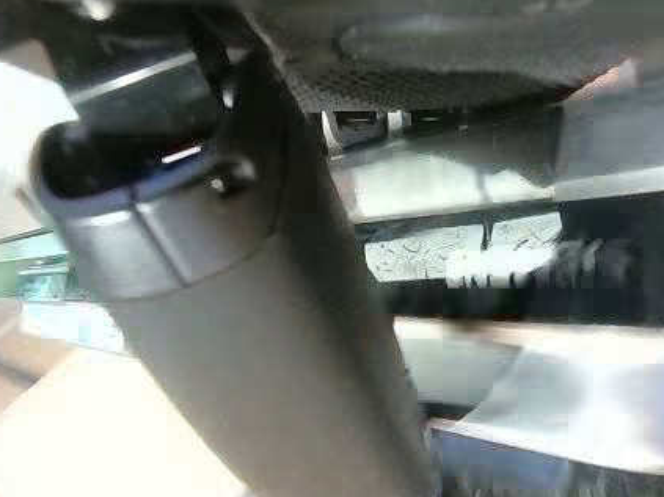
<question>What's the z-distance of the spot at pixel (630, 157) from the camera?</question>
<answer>0.103 m</answer>
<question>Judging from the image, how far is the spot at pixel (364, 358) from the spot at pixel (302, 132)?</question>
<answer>0.034 m</answer>
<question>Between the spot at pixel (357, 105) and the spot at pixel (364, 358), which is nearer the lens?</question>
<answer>The spot at pixel (364, 358)</answer>
